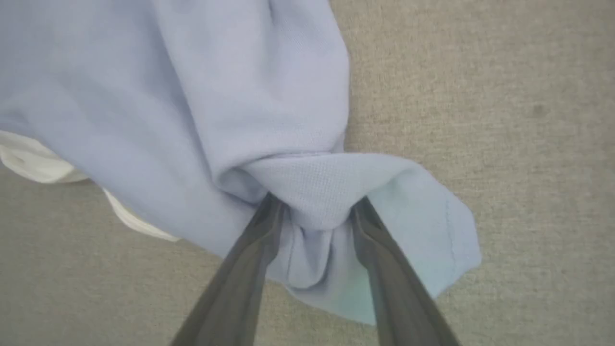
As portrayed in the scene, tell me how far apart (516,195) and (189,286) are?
0.640 ft

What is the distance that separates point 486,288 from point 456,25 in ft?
0.455

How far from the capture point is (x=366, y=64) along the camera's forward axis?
5.20 inches

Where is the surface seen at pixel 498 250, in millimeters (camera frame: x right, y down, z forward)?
(93, 38, 114)

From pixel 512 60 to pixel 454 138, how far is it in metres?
0.051

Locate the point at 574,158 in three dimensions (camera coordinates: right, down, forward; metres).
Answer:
(0.125, -0.007, 0.106)

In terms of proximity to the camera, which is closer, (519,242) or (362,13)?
(519,242)

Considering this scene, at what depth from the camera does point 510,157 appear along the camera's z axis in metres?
0.113

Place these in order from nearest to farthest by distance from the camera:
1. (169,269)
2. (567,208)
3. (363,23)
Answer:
(567,208) → (363,23) → (169,269)

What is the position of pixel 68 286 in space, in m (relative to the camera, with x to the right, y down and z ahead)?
(-0.188, 0.088, 0.176)

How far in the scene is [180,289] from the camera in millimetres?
156

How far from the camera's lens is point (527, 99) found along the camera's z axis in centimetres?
11.3

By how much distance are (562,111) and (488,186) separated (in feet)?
0.166

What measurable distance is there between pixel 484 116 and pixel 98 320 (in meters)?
0.285

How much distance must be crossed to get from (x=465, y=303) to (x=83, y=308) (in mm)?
259

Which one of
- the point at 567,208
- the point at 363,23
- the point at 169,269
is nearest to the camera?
the point at 567,208

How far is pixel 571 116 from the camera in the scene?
0.356 ft

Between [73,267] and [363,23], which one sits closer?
[363,23]

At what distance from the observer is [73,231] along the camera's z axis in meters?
0.179

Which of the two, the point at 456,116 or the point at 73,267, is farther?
the point at 73,267

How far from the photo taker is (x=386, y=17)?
0.135 m

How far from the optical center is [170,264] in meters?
0.159

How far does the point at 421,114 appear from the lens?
0.123m
